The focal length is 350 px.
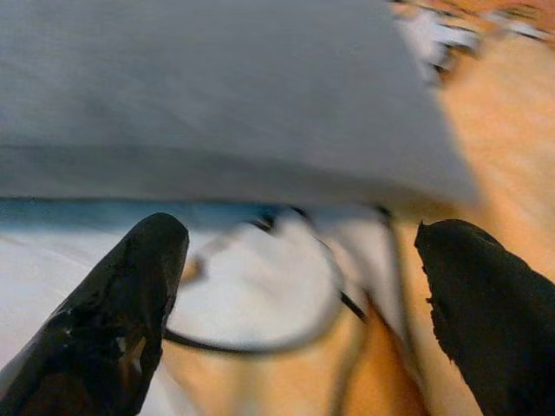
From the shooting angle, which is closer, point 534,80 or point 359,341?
point 359,341

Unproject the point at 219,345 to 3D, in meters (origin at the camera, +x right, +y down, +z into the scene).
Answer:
(-0.029, 0.070, 0.174)

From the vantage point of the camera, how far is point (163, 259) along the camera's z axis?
8.2cm

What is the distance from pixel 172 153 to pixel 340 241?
101 mm

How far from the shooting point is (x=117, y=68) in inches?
6.04

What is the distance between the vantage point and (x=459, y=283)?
8.2 cm

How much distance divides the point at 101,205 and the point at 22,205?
0.162 ft

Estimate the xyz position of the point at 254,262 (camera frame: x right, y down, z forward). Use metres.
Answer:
(-0.013, 0.033, 0.198)

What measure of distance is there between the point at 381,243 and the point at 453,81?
176 mm

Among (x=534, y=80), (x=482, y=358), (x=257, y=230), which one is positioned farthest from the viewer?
(x=534, y=80)

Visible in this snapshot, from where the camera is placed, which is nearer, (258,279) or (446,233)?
(446,233)

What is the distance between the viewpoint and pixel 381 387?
16.3cm

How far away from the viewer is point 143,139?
163 mm

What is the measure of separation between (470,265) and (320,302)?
0.374 feet

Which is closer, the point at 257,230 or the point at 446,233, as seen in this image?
the point at 446,233

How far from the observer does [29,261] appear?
21.0cm

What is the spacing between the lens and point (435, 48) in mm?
315

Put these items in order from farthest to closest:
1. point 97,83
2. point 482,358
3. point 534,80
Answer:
point 534,80
point 97,83
point 482,358

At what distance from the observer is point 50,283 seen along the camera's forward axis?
7.99 inches

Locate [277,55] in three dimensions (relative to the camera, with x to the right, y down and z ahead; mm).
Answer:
(0, -70, 164)

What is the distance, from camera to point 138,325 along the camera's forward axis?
66 mm

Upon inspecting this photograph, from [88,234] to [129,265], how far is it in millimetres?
177

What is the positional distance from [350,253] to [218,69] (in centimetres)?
11.4
